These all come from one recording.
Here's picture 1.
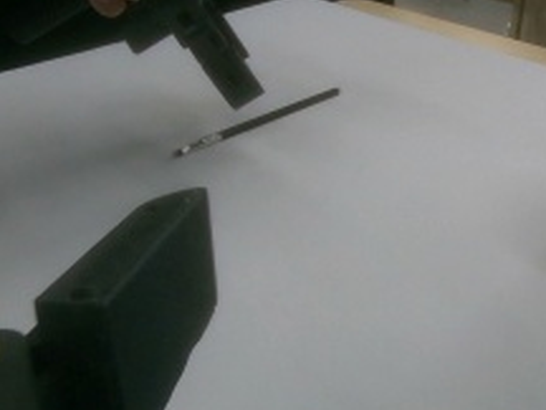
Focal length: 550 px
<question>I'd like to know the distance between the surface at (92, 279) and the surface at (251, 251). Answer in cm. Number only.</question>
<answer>23.3</answer>
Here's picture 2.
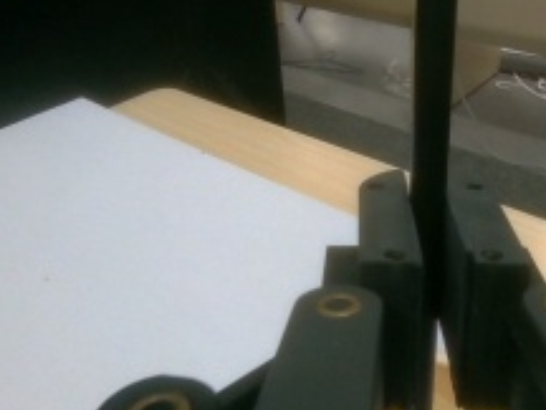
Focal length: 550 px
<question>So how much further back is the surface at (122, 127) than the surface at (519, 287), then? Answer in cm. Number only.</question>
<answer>47.0</answer>
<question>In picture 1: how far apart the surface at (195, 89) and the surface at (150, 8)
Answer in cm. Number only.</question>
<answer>15.5</answer>
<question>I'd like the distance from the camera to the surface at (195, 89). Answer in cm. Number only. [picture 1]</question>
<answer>47.9</answer>
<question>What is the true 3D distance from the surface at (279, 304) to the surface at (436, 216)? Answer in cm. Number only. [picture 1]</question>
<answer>10.8</answer>
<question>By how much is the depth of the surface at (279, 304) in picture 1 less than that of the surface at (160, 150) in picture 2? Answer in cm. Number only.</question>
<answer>22.9</answer>
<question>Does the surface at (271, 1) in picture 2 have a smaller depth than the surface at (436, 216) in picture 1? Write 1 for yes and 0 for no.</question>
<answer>0</answer>
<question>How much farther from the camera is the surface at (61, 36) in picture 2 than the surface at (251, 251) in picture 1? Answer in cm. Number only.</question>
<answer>79.3</answer>
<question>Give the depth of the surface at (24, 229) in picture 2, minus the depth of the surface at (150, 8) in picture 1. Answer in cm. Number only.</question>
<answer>10.5</answer>
